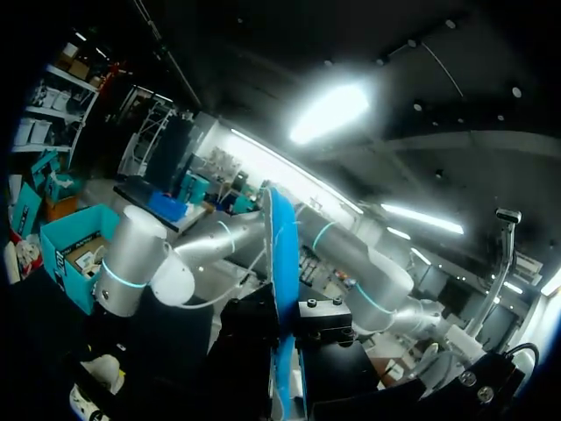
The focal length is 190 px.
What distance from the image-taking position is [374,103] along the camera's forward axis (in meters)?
2.038

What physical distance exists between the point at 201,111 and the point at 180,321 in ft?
22.078

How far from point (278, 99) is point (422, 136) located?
3.101 m

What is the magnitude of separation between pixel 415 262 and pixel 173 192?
22.550ft

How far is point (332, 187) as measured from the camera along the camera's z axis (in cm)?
586.2

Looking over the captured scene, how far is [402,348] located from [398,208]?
3018mm

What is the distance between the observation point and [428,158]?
2471 millimetres

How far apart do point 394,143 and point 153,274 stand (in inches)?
119.89

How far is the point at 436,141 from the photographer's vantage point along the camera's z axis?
5.177 feet

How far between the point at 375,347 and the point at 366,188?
4.635 m

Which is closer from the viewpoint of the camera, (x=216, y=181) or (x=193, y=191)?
(x=193, y=191)

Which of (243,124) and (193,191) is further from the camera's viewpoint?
(243,124)

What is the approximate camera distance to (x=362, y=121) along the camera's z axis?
257.2cm

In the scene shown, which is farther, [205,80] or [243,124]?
[243,124]

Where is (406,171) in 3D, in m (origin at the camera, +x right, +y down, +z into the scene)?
(2.279, -0.858, 2.918)

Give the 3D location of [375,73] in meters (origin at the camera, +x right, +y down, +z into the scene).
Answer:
(1.072, -1.722, 1.531)

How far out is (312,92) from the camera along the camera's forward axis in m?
2.536

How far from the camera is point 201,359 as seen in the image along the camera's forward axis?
41.1 centimetres

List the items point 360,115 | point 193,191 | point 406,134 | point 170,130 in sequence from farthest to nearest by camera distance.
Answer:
1. point 360,115
2. point 406,134
3. point 193,191
4. point 170,130

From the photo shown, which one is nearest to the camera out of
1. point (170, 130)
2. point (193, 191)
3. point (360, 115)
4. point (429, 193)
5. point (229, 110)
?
point (170, 130)

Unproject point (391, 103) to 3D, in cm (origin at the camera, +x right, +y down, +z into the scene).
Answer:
(141.7, -152.0, 186.2)

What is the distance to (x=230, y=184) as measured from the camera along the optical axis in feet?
19.062

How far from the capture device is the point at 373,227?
19.597ft
